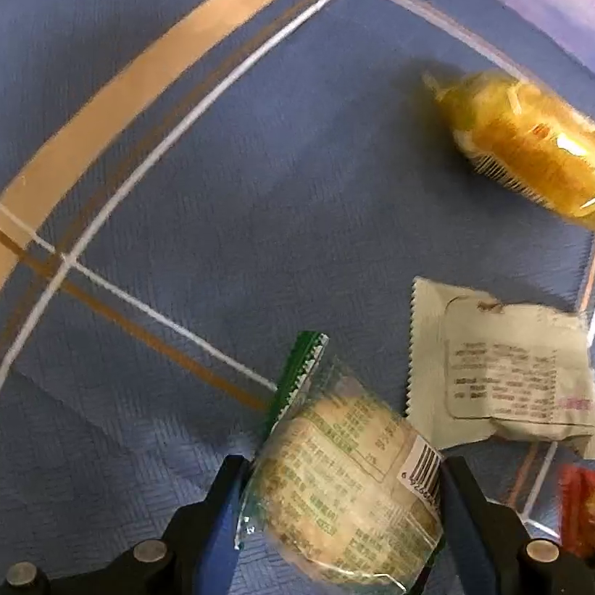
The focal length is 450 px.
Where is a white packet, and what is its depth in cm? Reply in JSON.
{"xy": [501, 362], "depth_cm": 15.1}
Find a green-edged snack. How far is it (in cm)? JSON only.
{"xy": [350, 499], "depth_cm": 10.0}
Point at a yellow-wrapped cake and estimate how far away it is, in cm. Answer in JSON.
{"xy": [543, 148], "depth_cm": 14.8}
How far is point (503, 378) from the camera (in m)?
0.150
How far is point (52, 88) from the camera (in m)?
0.137
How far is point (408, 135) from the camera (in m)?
0.177
